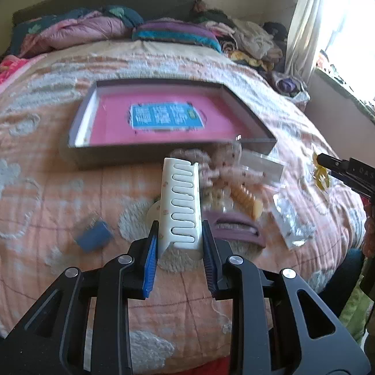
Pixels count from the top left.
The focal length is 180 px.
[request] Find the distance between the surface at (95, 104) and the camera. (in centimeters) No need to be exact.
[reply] About 29 centimeters
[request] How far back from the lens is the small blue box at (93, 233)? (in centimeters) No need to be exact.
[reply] About 13 centimeters
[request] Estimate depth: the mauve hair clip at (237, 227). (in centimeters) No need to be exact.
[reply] About 19 centimeters
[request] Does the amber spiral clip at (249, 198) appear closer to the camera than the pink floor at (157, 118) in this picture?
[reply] Yes
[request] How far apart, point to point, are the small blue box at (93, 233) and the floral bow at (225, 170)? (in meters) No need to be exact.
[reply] About 0.15 meters
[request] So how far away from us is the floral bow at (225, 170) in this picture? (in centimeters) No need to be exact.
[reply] About 19 centimeters
